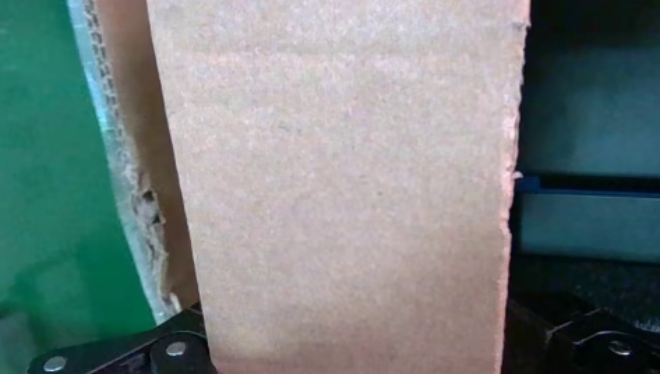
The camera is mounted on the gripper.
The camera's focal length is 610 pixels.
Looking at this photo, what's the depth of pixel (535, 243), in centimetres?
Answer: 35.8 centimetres.
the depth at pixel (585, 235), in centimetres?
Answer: 34.4 centimetres.
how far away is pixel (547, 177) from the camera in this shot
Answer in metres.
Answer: 0.357 metres.
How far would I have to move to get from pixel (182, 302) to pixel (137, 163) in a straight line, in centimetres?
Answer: 4.2 centimetres.
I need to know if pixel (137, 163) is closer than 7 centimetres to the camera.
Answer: No.
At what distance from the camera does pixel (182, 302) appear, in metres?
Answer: 0.174 metres.
